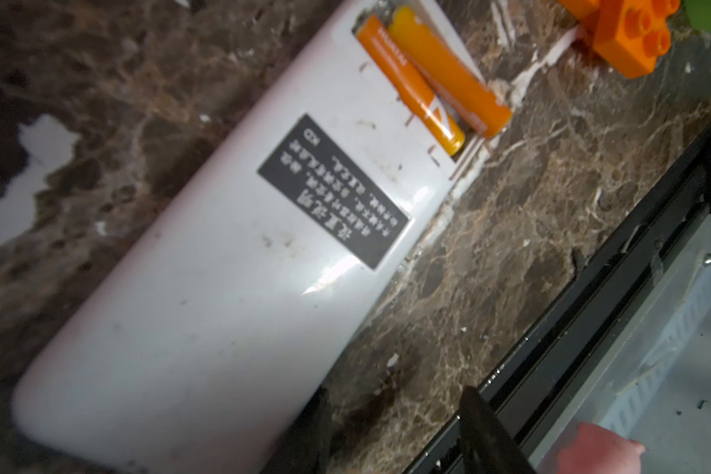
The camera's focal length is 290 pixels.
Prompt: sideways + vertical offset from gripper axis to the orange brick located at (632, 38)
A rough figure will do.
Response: The gripper should go 10 cm to the right and 10 cm up.

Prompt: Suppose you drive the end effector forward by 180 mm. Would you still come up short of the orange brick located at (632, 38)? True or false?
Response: False.

